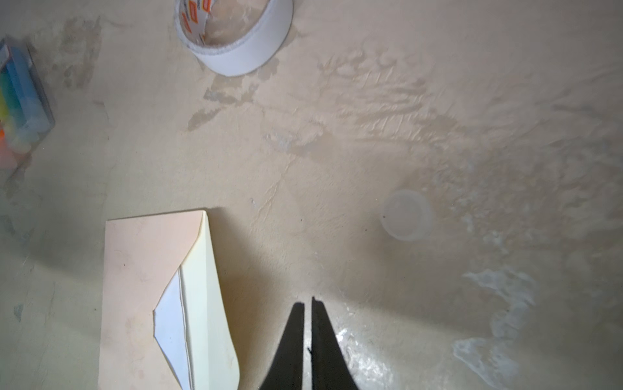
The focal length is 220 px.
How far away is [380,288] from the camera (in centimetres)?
13.4

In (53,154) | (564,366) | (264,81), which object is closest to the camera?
(564,366)

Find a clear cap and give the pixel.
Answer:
(407, 216)

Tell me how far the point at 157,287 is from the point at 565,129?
0.29 m

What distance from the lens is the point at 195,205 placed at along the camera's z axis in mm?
179

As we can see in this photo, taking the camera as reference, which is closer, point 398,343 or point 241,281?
point 398,343

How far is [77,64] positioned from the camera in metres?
0.24

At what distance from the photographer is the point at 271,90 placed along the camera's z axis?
16.9cm

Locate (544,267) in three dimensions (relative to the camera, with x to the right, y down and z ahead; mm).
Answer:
(123, 37, 114)

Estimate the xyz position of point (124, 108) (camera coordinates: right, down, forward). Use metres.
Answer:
(-0.180, -0.076, 0.214)

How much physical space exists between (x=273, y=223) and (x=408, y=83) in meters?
0.13

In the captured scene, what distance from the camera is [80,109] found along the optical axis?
0.23 meters

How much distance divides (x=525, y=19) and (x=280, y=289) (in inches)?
8.46

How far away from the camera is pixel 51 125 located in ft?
0.79

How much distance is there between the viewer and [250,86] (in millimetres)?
175

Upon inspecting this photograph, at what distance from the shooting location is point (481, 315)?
119 millimetres

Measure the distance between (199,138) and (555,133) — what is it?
234 mm

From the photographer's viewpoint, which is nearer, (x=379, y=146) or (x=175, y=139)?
(x=379, y=146)
